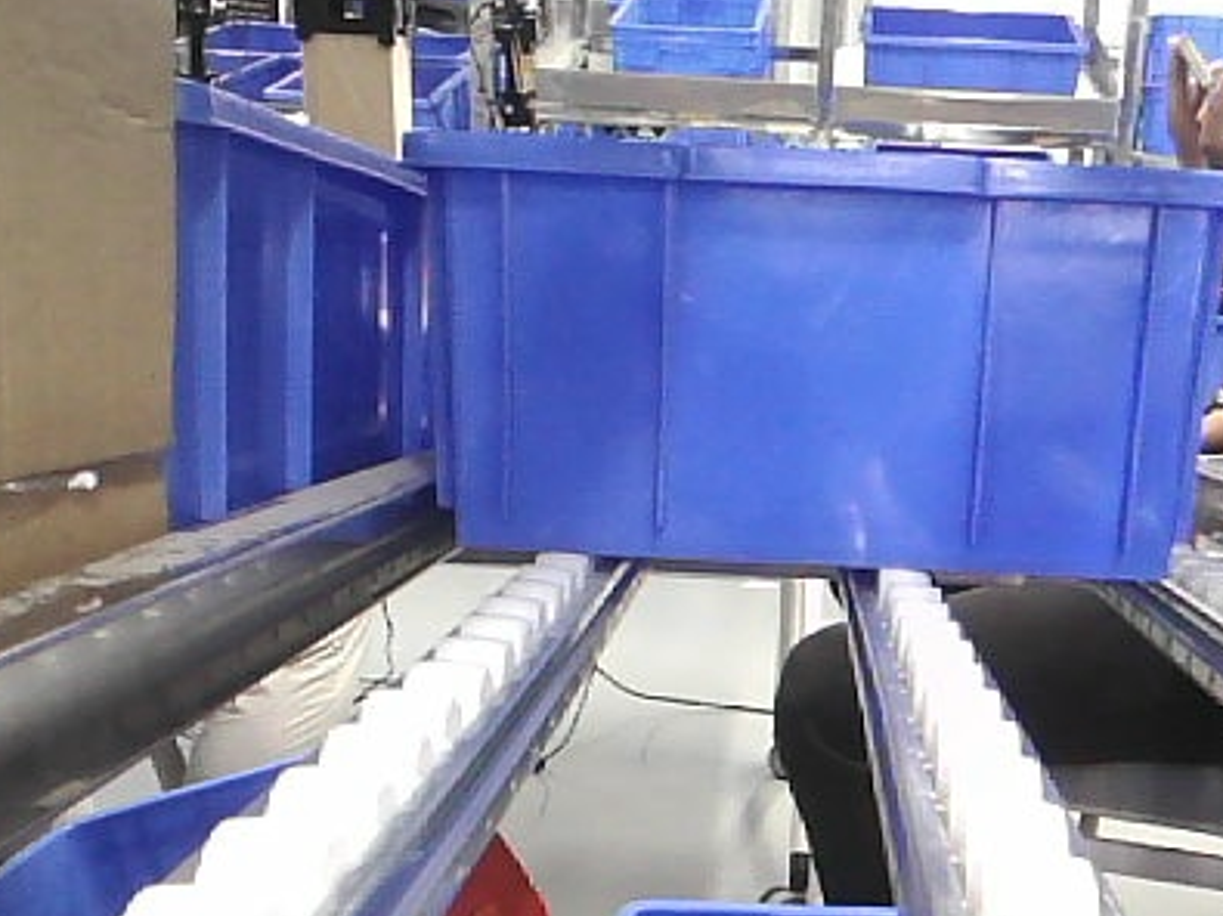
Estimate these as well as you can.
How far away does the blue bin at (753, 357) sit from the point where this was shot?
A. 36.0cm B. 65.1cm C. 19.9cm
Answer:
B.
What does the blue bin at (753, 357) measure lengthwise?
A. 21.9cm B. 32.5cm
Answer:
B.
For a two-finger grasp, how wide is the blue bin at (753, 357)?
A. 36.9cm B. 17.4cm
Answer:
B.
